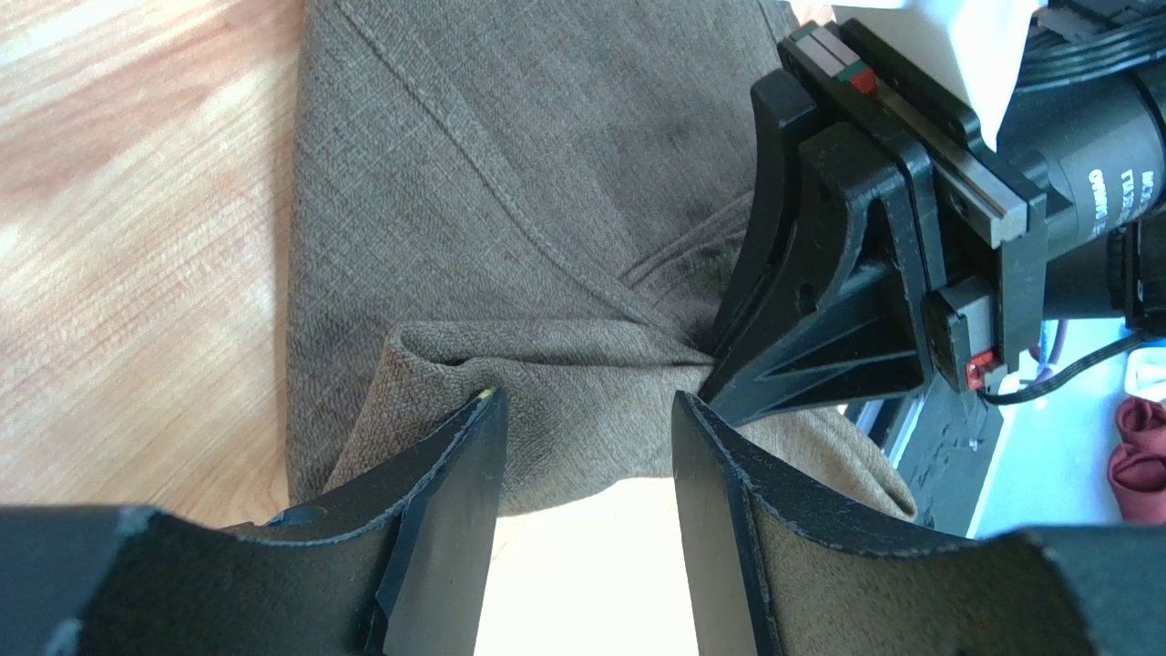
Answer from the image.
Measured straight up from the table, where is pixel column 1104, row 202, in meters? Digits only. 0.126
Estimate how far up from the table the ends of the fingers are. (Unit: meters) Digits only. 0.043
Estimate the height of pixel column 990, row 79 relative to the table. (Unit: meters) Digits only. 0.118
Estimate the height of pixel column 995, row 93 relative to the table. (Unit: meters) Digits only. 0.117
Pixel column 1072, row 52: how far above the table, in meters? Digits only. 0.124
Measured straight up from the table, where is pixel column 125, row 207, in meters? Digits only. 0.000
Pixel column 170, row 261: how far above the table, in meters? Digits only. 0.000
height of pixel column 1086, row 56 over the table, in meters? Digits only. 0.126
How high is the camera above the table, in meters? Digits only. 0.164
